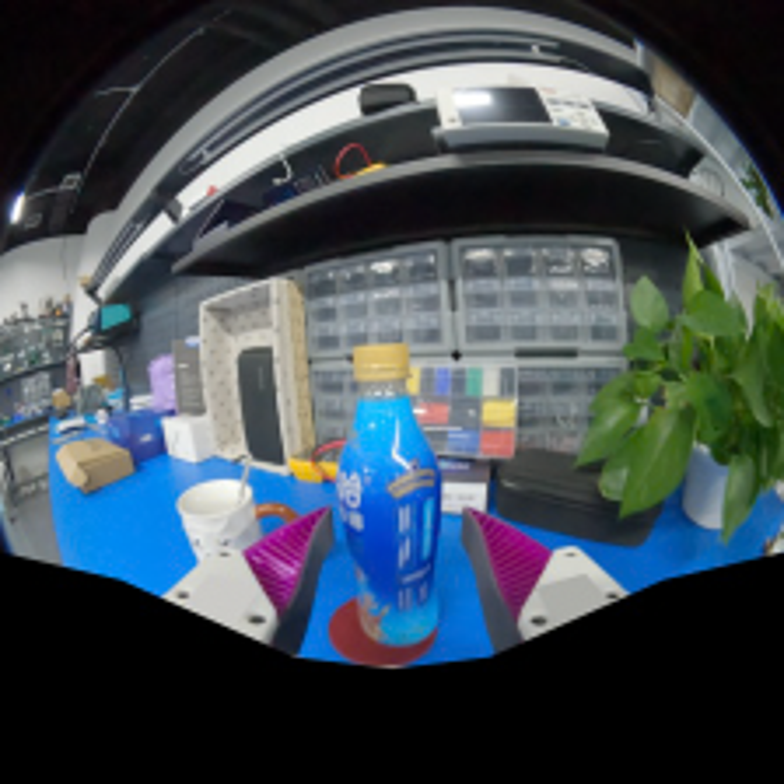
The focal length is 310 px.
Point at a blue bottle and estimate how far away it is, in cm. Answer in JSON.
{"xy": [386, 474], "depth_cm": 14.4}
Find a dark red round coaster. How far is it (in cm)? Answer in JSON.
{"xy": [348, 631], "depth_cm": 18.6}
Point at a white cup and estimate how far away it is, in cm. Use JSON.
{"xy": [215, 502], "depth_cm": 26.6}
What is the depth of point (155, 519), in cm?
31.7
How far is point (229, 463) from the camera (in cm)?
56.1
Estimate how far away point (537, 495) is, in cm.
30.2
